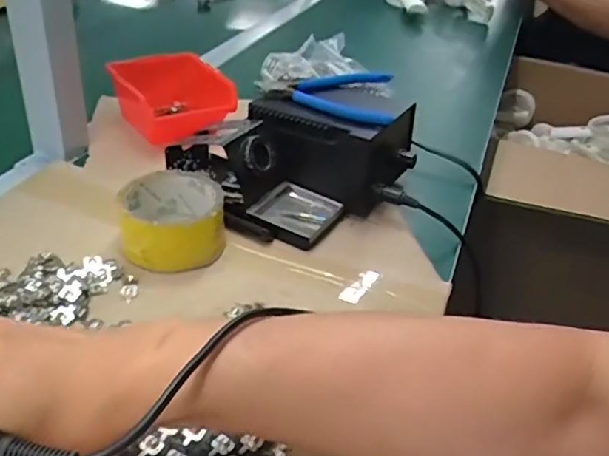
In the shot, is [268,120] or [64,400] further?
[268,120]

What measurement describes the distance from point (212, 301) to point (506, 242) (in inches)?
23.57

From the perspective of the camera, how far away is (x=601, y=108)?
1446 millimetres

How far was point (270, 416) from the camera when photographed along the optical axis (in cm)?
30.6

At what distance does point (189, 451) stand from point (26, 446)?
12.8 cm

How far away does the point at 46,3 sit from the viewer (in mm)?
525

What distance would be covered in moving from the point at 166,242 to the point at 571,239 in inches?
26.28

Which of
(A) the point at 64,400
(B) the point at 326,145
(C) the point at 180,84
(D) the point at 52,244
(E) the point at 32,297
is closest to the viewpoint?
(A) the point at 64,400

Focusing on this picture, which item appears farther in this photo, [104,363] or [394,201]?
[394,201]

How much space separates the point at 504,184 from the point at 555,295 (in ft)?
0.686

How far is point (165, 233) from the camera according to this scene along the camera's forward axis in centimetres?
46.9

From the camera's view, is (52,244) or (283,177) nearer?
(52,244)

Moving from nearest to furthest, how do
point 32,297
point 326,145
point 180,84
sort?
point 32,297, point 326,145, point 180,84

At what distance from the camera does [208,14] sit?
3.943ft

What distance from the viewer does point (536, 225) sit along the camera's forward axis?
877mm

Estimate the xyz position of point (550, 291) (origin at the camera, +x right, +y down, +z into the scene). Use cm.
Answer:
(41.0, 10.6, 99.3)

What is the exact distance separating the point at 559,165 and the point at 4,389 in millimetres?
905

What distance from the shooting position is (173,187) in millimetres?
534

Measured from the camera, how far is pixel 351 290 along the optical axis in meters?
0.480

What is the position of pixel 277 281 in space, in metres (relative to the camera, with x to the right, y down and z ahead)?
(-0.023, 0.045, 0.490)

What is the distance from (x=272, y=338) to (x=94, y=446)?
0.323 ft

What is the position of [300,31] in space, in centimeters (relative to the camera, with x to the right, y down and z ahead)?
(-0.9, -41.5, 124.3)

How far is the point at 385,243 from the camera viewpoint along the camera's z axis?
54.8cm
